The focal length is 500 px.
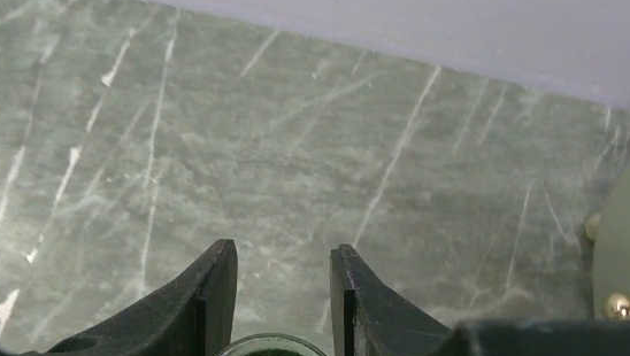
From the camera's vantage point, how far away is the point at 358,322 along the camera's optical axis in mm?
91

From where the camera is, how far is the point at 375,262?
37.0 centimetres

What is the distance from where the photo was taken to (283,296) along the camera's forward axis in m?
0.351

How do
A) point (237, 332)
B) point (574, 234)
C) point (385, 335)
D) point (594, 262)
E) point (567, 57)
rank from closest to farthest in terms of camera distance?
point (385, 335) < point (237, 332) < point (594, 262) < point (574, 234) < point (567, 57)

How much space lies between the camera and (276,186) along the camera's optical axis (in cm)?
38.8

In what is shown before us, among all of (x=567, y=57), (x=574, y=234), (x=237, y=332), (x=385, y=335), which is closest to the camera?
(x=385, y=335)

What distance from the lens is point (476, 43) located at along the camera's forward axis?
0.439m

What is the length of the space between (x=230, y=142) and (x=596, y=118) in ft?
1.074

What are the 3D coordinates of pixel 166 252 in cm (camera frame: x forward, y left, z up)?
(35.5, 10.7, -5.3)

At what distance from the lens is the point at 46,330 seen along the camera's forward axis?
32.2cm

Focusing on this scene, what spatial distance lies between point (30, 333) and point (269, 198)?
18.7cm

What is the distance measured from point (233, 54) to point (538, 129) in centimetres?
27.5

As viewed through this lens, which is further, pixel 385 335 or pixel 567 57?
pixel 567 57

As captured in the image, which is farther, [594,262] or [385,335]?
[594,262]

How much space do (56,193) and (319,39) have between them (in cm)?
25.5

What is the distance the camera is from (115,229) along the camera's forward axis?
35.8cm

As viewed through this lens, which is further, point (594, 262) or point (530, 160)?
point (530, 160)

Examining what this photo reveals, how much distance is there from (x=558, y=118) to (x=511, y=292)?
0.173 meters

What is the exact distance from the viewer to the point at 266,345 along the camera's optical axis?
0.097m

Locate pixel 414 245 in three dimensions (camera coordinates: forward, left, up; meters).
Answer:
(0.380, -0.075, -0.051)

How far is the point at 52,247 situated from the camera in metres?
0.346

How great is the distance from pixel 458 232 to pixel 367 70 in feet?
0.534

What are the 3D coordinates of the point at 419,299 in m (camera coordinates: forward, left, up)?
(0.362, -0.076, -0.088)
